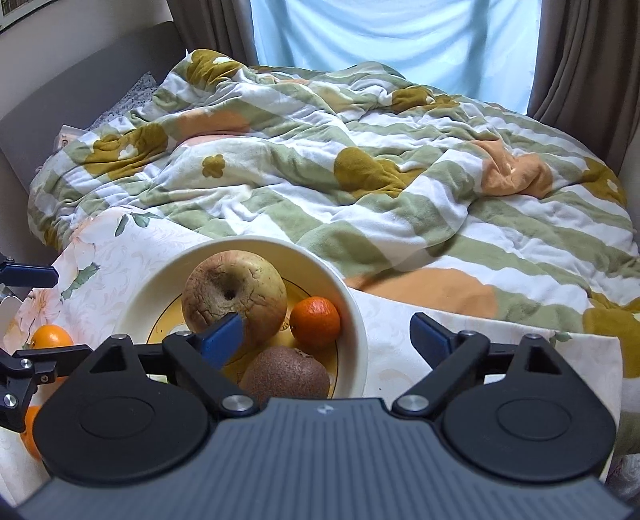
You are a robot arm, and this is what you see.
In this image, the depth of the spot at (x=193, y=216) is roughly 59.0 centimeters.
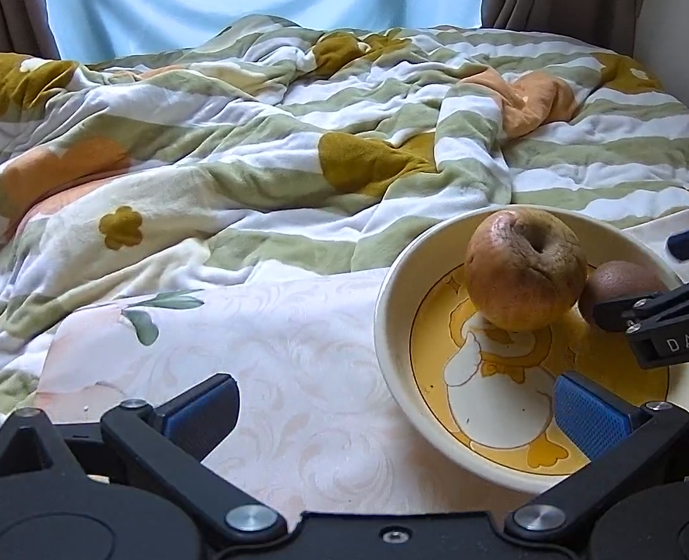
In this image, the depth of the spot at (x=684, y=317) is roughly 15.1 centimeters.
